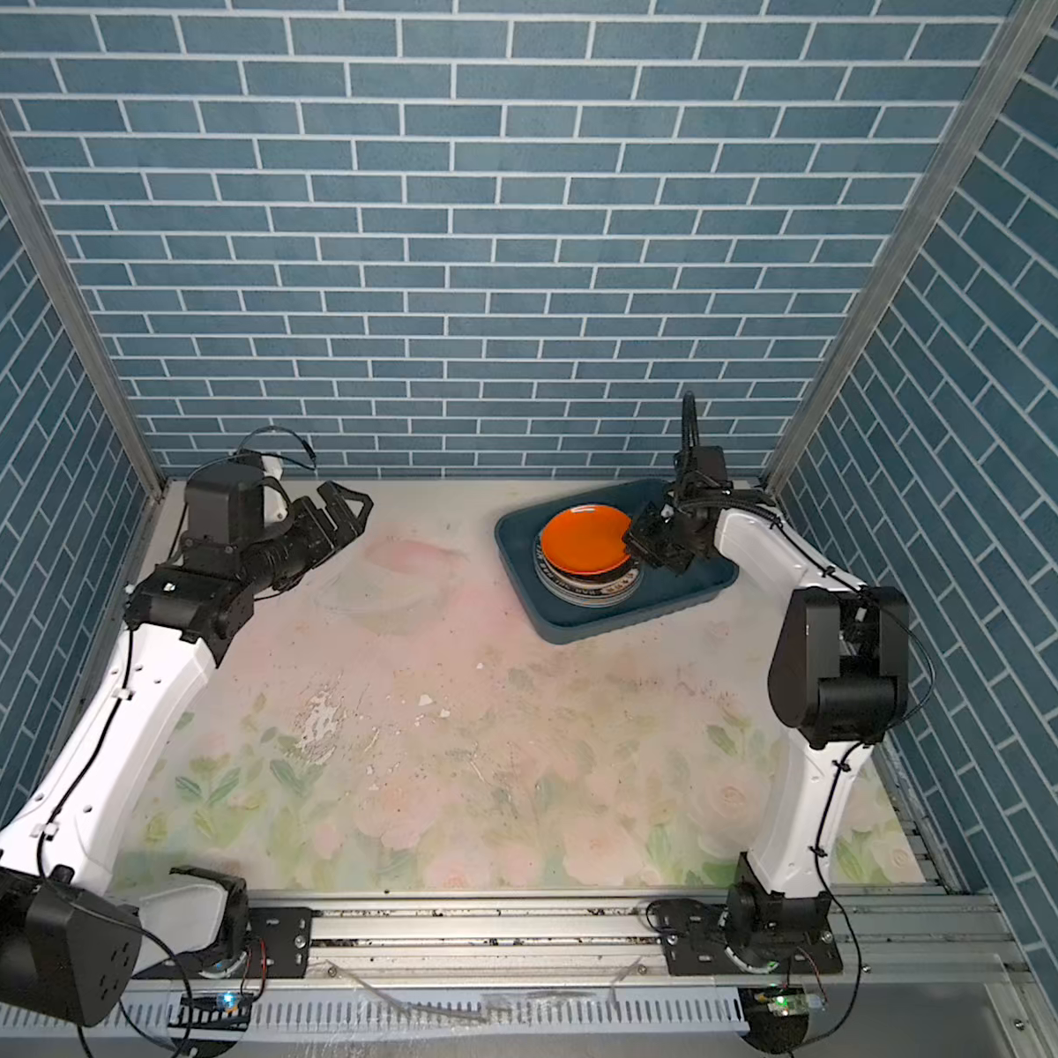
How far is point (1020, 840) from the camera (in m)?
0.75
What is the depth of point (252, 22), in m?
0.74
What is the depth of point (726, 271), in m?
0.97
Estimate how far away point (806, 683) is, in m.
0.56
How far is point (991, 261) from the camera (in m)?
0.79
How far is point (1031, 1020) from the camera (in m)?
0.71
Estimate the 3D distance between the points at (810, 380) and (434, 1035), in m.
1.11
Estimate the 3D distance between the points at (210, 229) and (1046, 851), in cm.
127.9
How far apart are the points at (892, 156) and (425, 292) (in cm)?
64.2
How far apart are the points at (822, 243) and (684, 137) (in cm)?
27.7
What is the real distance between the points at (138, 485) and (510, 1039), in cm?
107.6
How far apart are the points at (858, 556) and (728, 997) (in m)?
0.67
